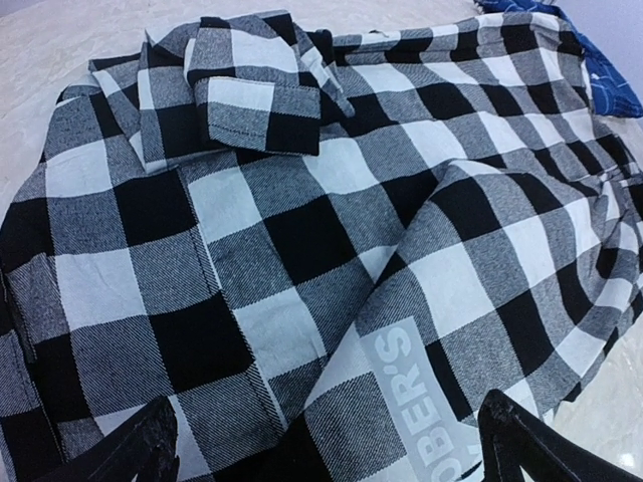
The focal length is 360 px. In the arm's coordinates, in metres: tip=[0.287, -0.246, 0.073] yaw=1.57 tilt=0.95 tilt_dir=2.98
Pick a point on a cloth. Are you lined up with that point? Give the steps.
Cloth: at (327, 308)
Spot straight below the gripper: (302, 416)
Gap right in the image ≈ 0.014 m
Gap up in the image ≈ 0.053 m
Image right, in the arm's axes = (cos(yaw), sin(yaw)) = (cos(1.57), sin(1.57)) = (0.001, 1.000)
Image up, in the arm's axes = (-sin(yaw), cos(yaw)) = (-1.000, 0.001)
Move = gap right × image right + gap up × image up = 0.014 × (0.001, 1.000) + 0.053 × (-1.000, 0.001) = (-0.053, 0.014) m
New position = tip + move = (0.287, -0.246) + (-0.053, 0.014) = (0.234, -0.232) m
Length of the move = √((-0.053)² + 0.014²) = 0.055 m
Lined up (within 0.02 m)? 0.055 ≥ 0.02, so no
